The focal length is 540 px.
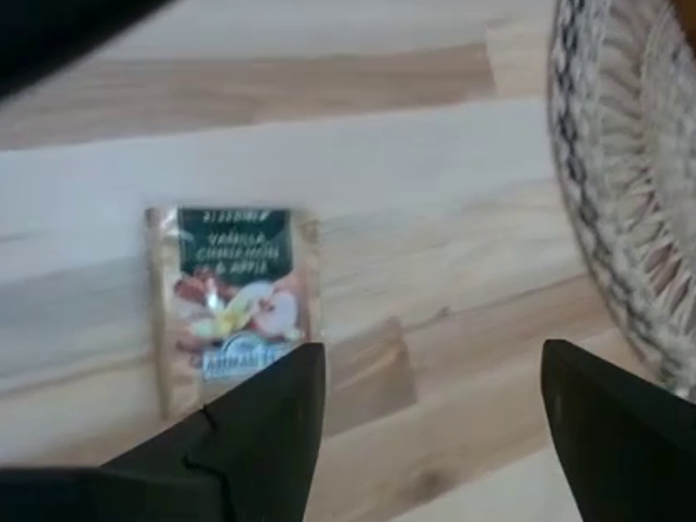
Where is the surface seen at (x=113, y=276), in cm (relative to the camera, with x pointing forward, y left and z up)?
(20.0, 8.4, -0.6)

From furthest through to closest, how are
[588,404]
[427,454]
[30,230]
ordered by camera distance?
[427,454] → [30,230] → [588,404]

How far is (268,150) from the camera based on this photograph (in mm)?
225

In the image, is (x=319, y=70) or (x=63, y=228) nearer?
(x=63, y=228)

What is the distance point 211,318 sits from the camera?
206 mm

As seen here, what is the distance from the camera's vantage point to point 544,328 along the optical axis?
0.873 ft

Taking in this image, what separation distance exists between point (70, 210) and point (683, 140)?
1.074 feet

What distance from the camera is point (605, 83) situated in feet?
0.960

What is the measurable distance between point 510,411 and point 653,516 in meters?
0.196

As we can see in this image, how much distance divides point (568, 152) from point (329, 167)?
0.133 metres

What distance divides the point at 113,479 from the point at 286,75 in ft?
0.698

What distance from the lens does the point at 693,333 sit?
299 millimetres

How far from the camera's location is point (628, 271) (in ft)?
0.935

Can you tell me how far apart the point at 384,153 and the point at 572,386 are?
17.2 centimetres

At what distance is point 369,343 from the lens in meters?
0.232

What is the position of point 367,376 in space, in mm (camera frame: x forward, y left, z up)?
(230, -9, -50)

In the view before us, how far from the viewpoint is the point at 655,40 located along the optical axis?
1.025 ft

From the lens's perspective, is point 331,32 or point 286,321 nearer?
point 286,321

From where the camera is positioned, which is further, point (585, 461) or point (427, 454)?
point (427, 454)

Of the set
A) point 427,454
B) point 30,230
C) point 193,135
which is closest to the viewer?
point 30,230

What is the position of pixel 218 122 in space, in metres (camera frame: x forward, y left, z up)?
(0.219, 0.051, 0.055)

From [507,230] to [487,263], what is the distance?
21 mm

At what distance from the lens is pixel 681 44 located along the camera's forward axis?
32.0cm
